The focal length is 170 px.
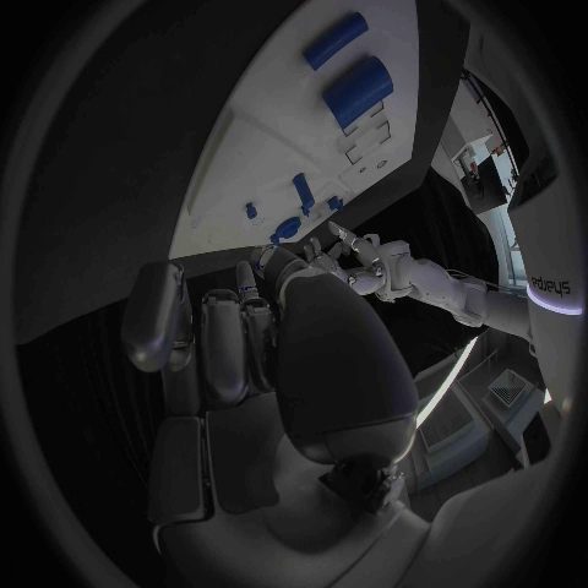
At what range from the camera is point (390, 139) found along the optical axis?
0.634 feet

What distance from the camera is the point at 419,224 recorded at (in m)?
1.11

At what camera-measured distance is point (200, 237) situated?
227 mm

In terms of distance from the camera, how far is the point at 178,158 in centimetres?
11.0

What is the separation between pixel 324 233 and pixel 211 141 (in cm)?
53.2

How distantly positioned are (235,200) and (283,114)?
95 mm

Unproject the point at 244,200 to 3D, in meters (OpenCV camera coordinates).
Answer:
(-0.057, -0.093, 0.188)

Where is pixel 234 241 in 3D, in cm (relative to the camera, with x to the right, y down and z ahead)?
(-10.8, -8.1, 30.7)

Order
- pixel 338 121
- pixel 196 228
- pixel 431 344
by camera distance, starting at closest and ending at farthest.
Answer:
pixel 338 121 → pixel 196 228 → pixel 431 344

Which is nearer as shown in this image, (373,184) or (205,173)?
(205,173)

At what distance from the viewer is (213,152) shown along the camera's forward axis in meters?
0.11

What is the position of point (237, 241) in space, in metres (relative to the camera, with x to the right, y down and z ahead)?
(-0.105, -0.082, 0.312)

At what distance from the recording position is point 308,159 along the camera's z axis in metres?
0.18

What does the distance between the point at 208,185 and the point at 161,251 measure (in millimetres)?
141

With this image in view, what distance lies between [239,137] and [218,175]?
0.04 metres

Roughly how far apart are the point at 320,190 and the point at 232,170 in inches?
7.57

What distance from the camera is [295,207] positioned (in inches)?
11.60

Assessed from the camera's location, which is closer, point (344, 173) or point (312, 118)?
point (312, 118)

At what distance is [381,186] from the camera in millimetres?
407

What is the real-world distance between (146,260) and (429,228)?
1.75 meters

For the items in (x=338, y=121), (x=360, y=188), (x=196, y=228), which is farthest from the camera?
(x=360, y=188)

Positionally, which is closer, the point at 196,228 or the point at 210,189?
the point at 210,189

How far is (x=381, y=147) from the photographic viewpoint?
0.21 metres
